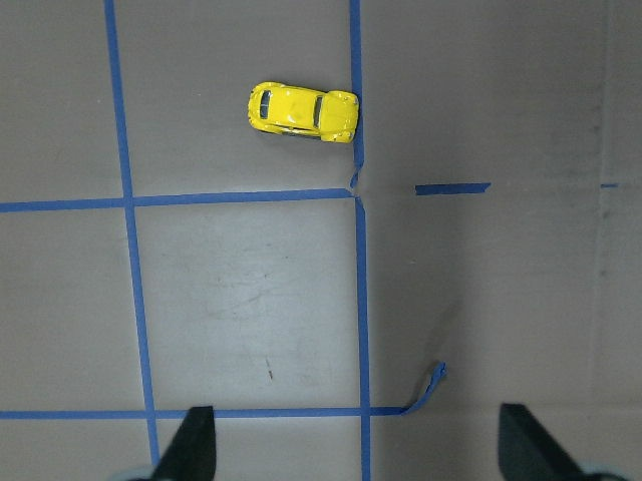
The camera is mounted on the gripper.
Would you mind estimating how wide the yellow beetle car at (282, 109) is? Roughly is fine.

~4 cm.

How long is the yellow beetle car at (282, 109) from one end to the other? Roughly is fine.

~11 cm.

